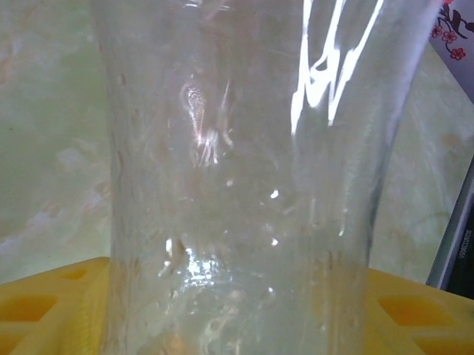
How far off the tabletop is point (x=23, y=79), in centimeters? Approx. 0.0 cm.
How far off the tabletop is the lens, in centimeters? Approx. 21.0 cm.
